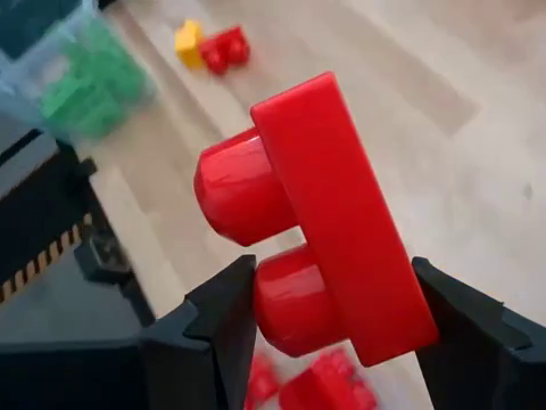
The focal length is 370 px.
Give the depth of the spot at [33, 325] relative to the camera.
1482 mm

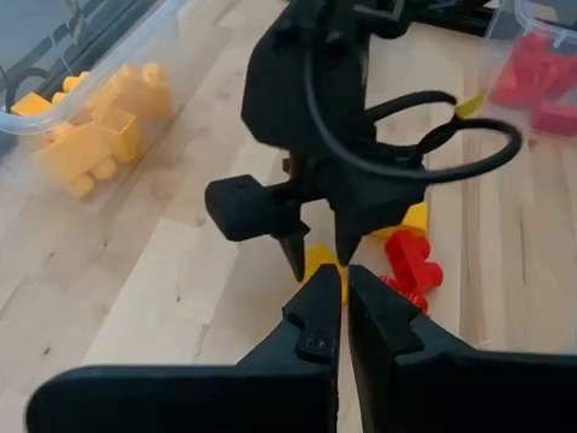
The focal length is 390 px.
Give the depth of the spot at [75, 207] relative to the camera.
430 mm

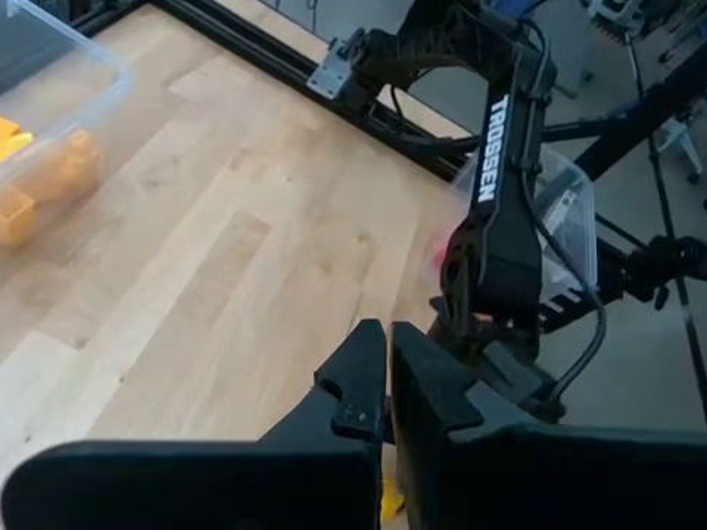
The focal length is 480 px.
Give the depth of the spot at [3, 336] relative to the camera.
407 mm

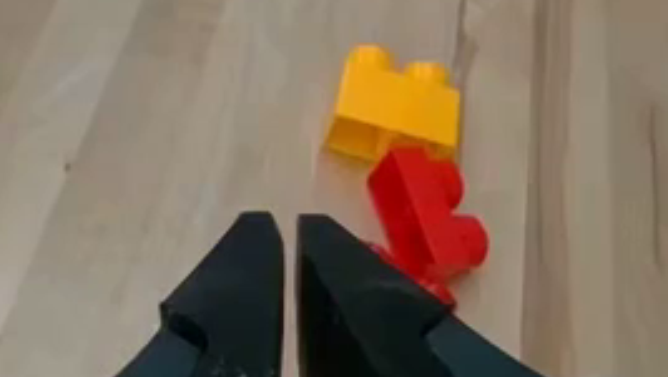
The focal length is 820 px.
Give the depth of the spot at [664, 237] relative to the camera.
478 mm

